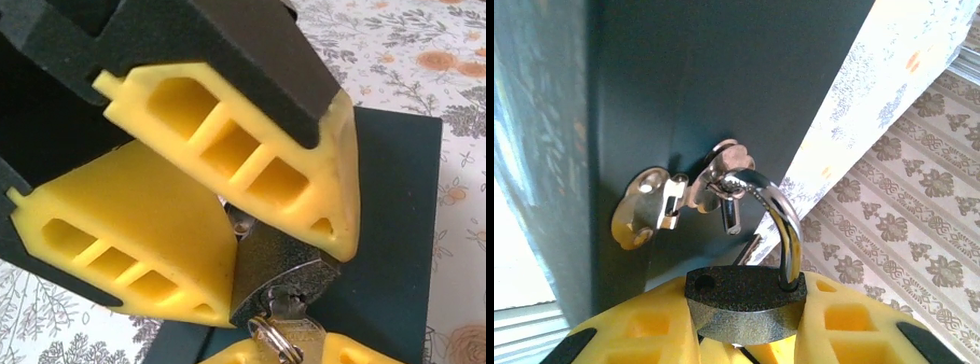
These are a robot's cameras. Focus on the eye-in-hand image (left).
How far is the key at (292, 359) from where the fingertips are in cm?
0.9
